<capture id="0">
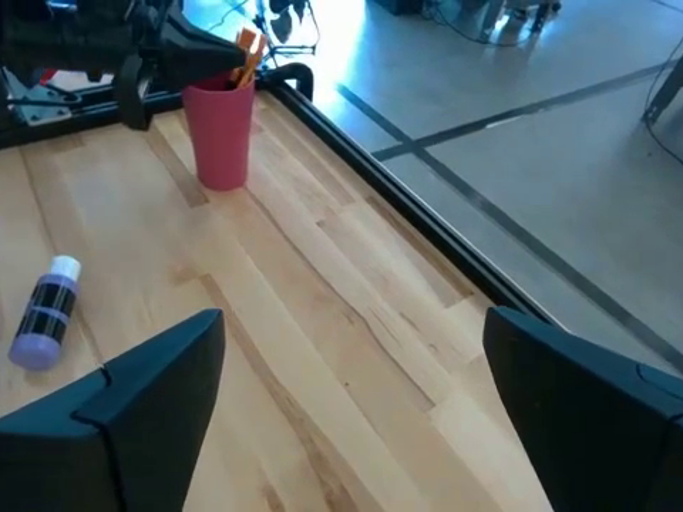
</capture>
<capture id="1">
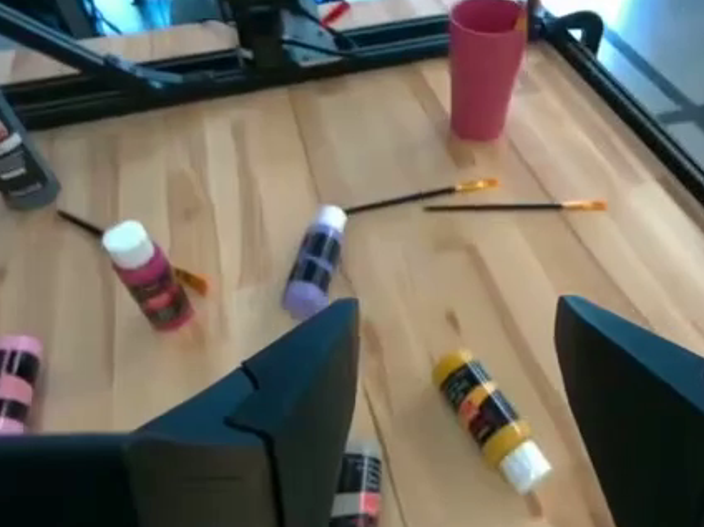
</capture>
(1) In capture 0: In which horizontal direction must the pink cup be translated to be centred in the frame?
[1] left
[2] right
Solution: 2
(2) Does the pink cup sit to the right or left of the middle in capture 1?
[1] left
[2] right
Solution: 2
